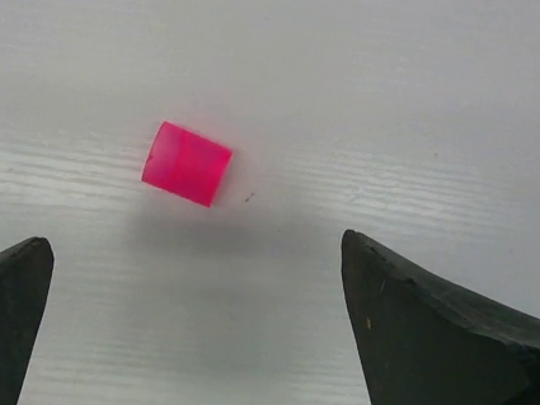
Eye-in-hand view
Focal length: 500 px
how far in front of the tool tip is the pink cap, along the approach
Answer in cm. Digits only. 5.0
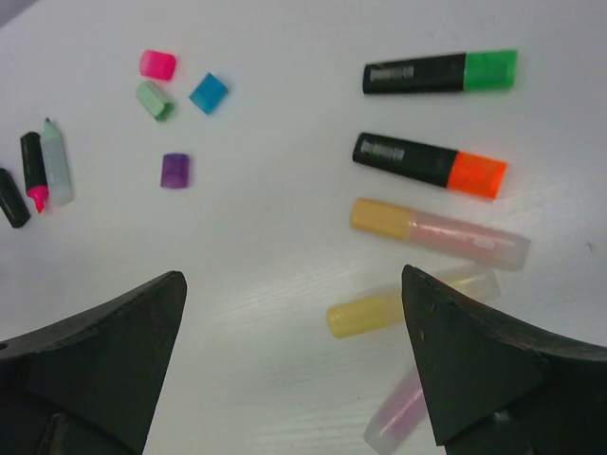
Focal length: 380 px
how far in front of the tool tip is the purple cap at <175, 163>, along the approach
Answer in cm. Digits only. 18.3
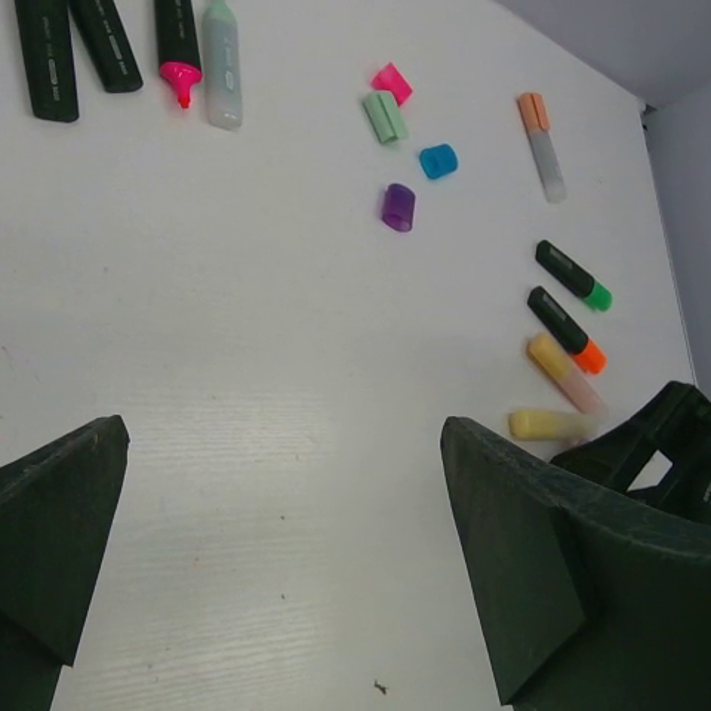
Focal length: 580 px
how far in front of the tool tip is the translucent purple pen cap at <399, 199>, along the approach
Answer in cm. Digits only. 29.7
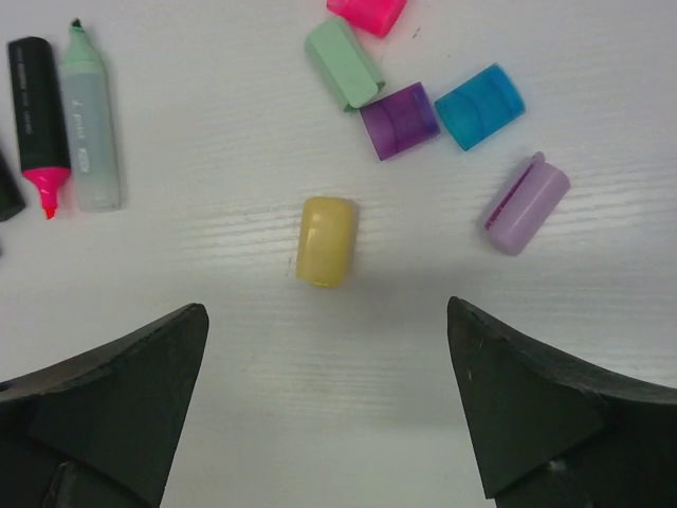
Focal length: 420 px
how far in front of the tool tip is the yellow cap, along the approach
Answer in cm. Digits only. 5.5
